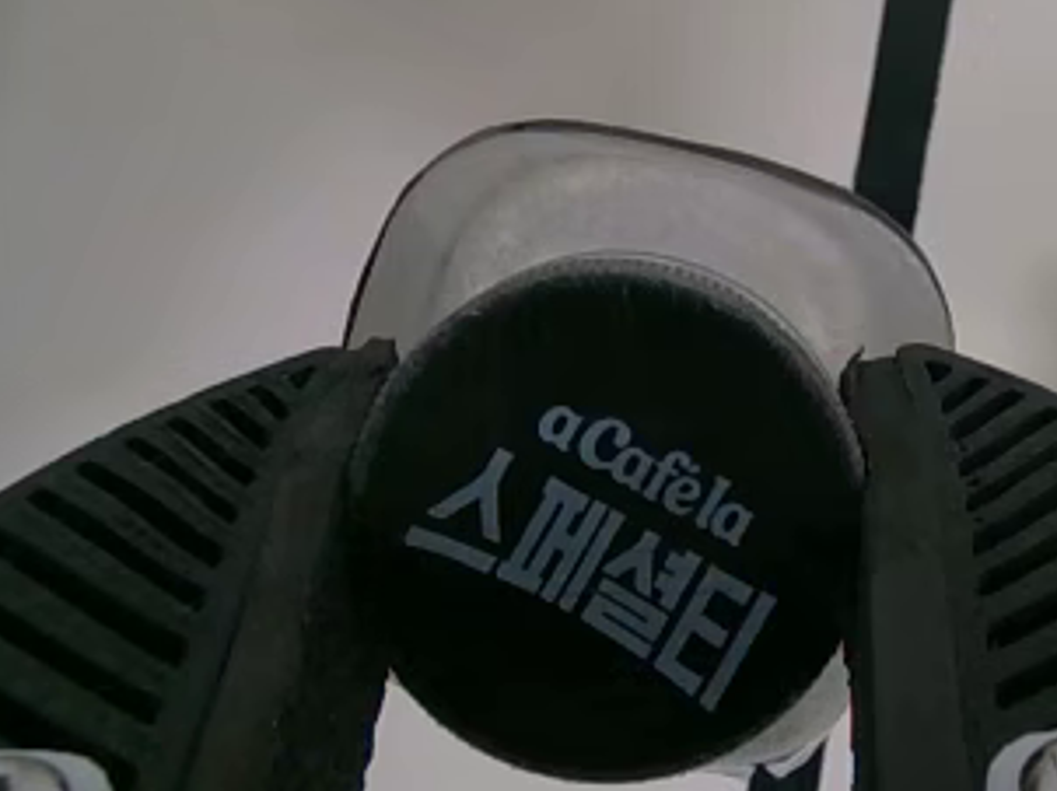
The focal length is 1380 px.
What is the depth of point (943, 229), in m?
0.38
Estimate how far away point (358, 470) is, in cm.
10.0
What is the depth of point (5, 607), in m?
0.08
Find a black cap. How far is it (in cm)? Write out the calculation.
Location: (607, 470)
Opposite edges: (605, 260), (605, 778)
Apparent size = 778 − 260 = 518 px
Actual size ≈ 3.8 cm
Depth = focal length × actual size / apparent size = 1380 × 3.8 / 518 = 10.1 cm
